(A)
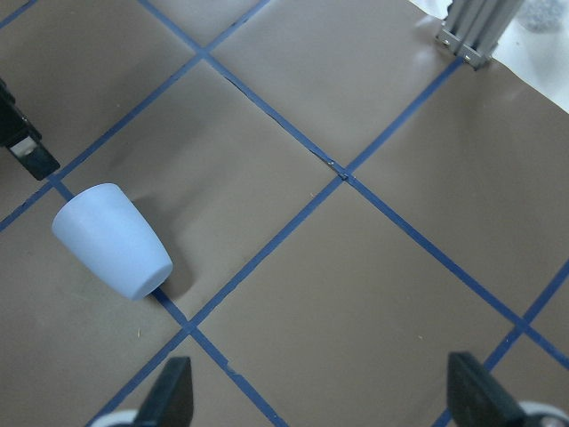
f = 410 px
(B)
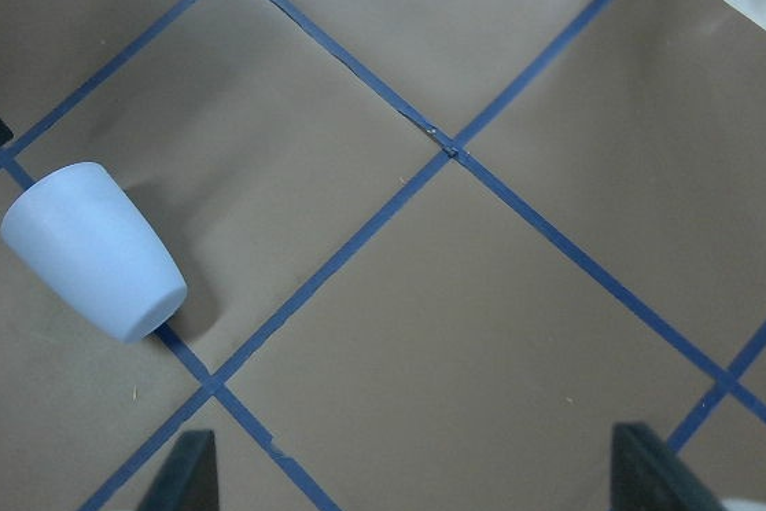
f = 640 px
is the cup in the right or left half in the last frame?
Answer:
left
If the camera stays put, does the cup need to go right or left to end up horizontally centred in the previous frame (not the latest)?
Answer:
right
